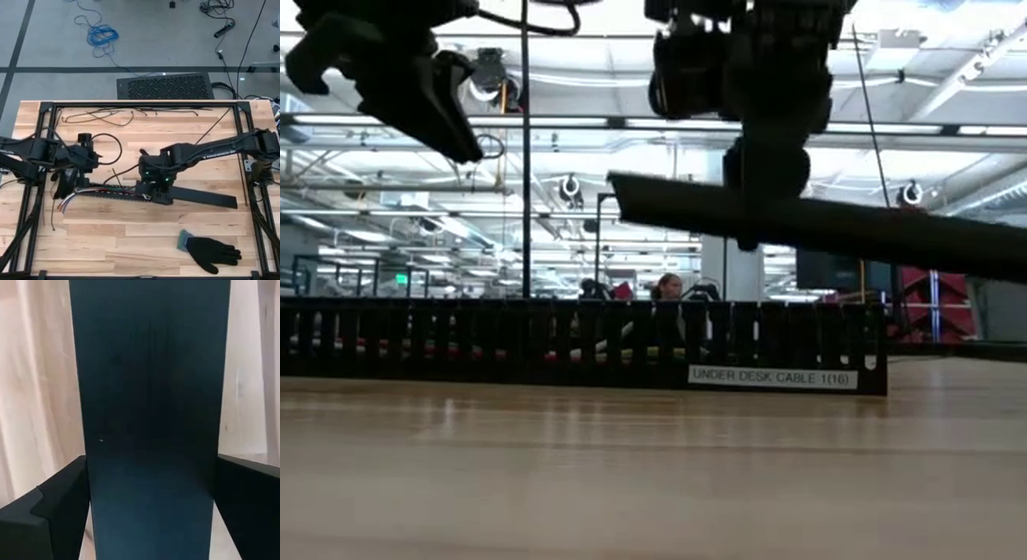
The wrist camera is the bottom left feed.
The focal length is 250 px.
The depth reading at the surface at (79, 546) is 8.3 cm.
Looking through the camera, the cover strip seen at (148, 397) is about 8.3 cm away.
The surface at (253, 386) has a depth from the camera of 18.0 cm.
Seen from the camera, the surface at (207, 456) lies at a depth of 9.2 cm.
